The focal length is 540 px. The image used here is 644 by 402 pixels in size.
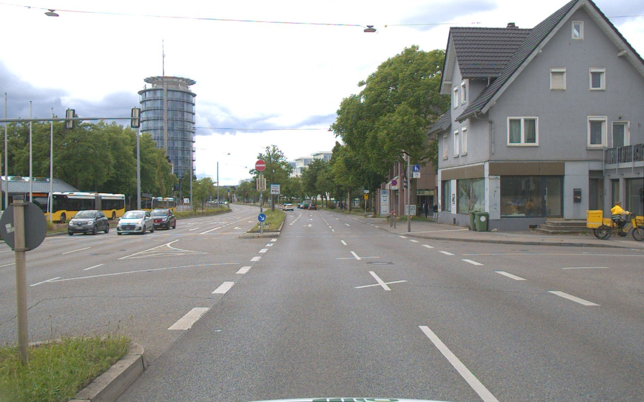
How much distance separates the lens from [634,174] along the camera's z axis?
1052 inches

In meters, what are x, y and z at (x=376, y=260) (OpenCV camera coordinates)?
(1.44, 1.73, 15.70)

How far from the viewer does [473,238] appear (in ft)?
77.2

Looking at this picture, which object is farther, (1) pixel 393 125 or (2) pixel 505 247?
(1) pixel 393 125

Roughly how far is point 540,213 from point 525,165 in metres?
3.06

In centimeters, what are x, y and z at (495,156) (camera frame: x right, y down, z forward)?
(895, -208, 2884)

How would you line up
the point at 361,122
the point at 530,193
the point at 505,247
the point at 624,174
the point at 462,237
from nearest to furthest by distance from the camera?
1. the point at 505,247
2. the point at 462,237
3. the point at 624,174
4. the point at 530,193
5. the point at 361,122

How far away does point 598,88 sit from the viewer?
29115 millimetres

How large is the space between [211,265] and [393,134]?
3107 cm

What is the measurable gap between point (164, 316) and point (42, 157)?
7389 centimetres

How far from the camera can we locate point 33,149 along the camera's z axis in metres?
72.1

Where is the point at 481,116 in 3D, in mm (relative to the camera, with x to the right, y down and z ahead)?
(8590, -4352, 30233)

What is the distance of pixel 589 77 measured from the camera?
1143 inches

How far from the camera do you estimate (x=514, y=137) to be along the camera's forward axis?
96.0 ft

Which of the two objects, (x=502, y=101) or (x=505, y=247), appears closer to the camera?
(x=505, y=247)

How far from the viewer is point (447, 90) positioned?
120 ft

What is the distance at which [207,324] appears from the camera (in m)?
7.06

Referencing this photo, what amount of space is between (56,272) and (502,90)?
75.0 ft

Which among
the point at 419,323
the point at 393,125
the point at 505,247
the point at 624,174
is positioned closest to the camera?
the point at 419,323

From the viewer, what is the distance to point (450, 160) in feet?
121

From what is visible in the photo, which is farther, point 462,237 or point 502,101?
point 502,101

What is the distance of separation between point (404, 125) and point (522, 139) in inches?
603

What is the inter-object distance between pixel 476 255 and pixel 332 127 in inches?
1289
